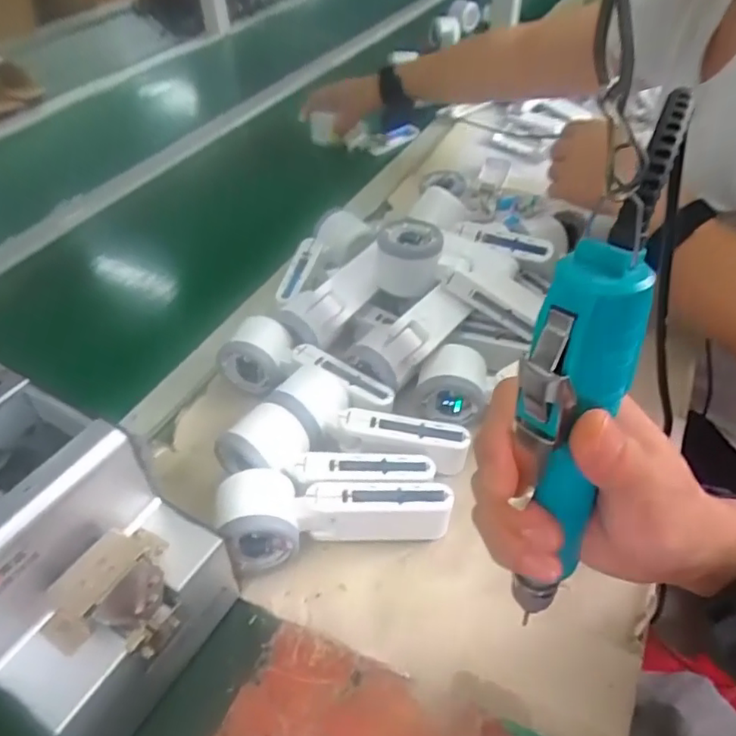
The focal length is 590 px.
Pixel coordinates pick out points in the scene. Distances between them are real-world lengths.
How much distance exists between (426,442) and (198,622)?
0.663 feet

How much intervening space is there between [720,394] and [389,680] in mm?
488

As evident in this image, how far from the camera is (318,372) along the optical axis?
1.661 ft

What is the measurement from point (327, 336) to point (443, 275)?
0.118 m

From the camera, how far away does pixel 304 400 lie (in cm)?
47.5

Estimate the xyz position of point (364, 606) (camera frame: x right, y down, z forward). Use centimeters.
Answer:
(-0.2, 16.2, 40.3)

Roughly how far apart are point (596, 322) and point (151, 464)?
15.53 inches

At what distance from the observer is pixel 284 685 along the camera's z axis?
332 millimetres

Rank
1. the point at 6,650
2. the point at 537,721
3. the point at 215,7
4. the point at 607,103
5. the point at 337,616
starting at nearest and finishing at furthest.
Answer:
the point at 607,103 → the point at 6,650 → the point at 537,721 → the point at 337,616 → the point at 215,7

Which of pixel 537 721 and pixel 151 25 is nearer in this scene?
pixel 537 721

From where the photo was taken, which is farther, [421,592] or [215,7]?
[215,7]

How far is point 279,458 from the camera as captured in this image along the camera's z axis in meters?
0.453

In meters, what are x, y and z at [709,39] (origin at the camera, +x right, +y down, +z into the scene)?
(0.357, -0.344, 0.620)

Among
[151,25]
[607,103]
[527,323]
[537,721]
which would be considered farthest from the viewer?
[151,25]

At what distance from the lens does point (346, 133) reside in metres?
0.895

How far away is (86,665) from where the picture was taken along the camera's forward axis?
30.6 cm

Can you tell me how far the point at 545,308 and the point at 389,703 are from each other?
24.4cm

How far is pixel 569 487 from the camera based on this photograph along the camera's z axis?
0.245m

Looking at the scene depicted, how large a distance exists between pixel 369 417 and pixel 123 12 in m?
1.554

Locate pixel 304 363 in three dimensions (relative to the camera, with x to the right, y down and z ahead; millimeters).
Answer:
(-55, -4, 513)

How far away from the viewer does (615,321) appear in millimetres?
197

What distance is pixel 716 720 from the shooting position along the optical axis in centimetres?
46.5

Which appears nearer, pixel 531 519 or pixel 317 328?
pixel 531 519
